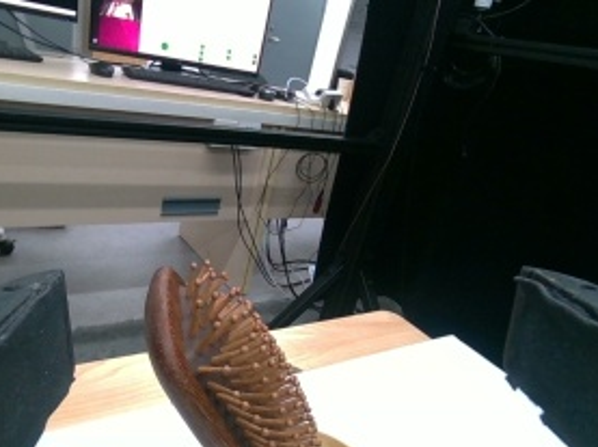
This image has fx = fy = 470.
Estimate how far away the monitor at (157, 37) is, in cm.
166.2
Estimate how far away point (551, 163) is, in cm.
118.7
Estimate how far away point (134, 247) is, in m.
2.075
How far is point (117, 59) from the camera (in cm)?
155.7
